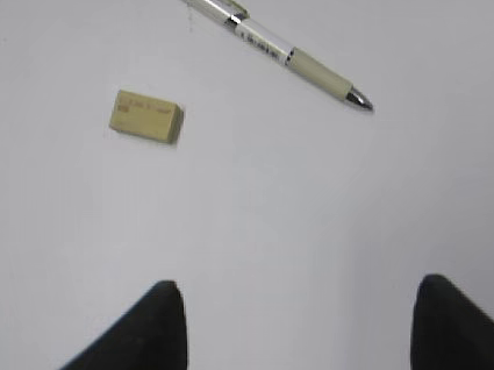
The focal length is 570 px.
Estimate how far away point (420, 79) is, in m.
0.326
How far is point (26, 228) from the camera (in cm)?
30.8
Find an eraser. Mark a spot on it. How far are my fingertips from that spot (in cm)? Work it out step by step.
Where the fingertips would meet: at (303, 321), depth ≈ 12.1 cm
Eraser: at (144, 114), depth ≈ 30.5 cm
Forward = object depth - fingertip depth = 30.5 - 12.1 = 18.4 cm
Right of the fingertips ≈ -8.7 cm
Down from the fingertips ≈ -7.2 cm
Distance = sqrt(forward^2 + right^2 + down^2) = sqrt(18.4^2 + (-8.7)^2 + (-7.2)^2) = 21.6 cm
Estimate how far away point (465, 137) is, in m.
0.324
